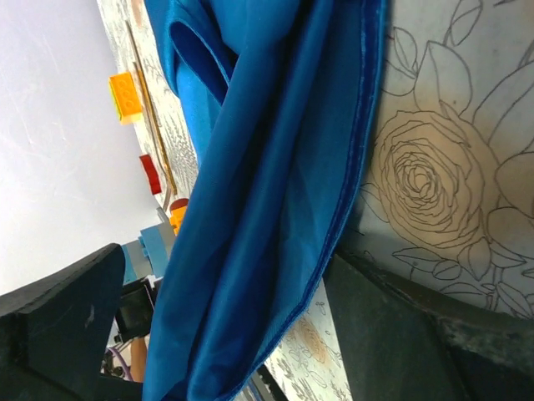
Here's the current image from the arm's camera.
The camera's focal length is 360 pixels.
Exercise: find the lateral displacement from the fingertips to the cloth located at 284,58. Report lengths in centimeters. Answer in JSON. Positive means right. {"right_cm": 1.9}
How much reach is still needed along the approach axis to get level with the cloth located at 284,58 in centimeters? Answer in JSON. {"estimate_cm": 2.5}
